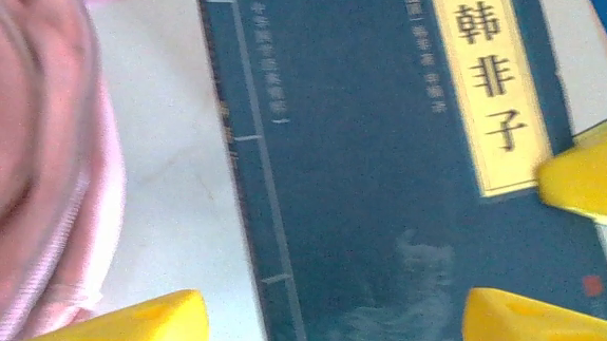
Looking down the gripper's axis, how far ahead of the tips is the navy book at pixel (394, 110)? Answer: ~8cm
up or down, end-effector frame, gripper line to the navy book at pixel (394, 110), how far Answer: up by 2cm
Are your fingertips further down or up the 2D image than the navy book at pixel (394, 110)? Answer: down
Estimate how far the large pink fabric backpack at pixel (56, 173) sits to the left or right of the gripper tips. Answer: left by 12cm
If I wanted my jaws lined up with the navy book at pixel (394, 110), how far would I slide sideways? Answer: right by 2cm
